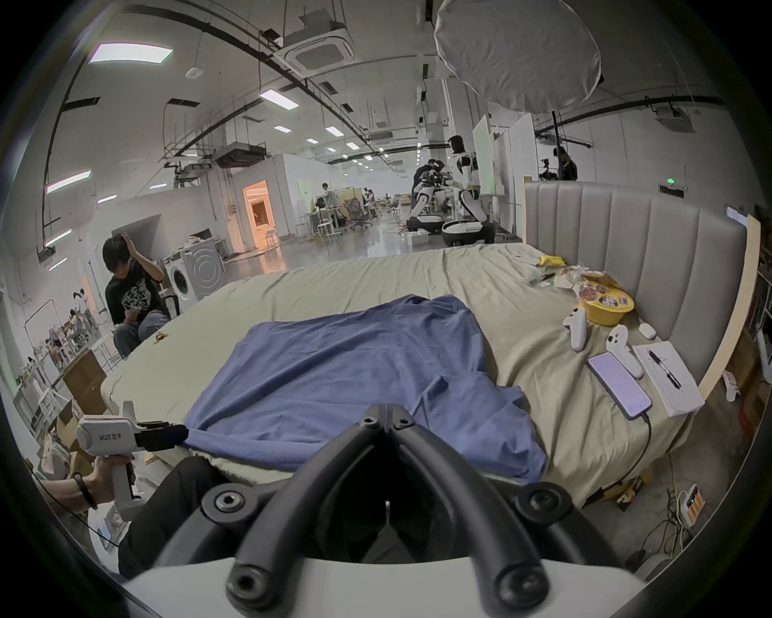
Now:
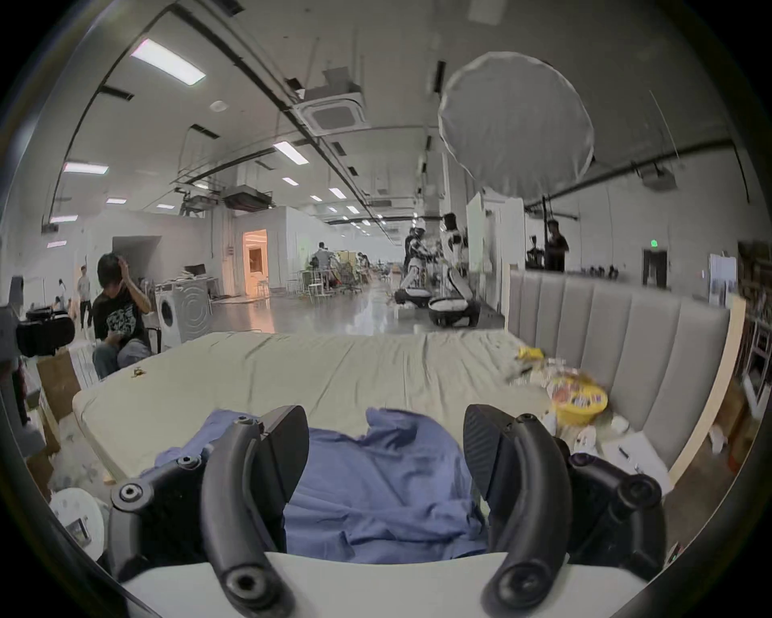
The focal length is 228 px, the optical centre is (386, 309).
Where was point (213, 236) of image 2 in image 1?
[213, 200]
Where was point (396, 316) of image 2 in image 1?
[410, 244]
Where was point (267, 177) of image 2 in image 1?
[258, 129]
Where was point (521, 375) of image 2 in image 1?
[544, 279]
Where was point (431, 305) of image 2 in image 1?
[444, 229]
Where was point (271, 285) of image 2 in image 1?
[279, 233]
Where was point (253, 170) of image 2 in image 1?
[242, 125]
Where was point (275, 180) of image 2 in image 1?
[266, 131]
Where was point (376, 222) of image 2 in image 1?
[379, 155]
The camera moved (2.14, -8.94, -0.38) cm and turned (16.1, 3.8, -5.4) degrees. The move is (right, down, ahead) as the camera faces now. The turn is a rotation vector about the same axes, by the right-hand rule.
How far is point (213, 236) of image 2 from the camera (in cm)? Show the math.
Match in image 1: (213, 200)
Lens distortion: too large to triangulate
Depth by eye ~ 612.4 cm
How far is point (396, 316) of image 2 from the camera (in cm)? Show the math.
Match in image 1: (410, 244)
Lens distortion: small
Corrected for the turn = (410, 244) rotated by (-16.1, -3.8, 5.4) degrees = (397, 312)
Disparity in y = 312 - 316 = -4 px, too small to triangulate
Depth by eye ~ 371.0 cm
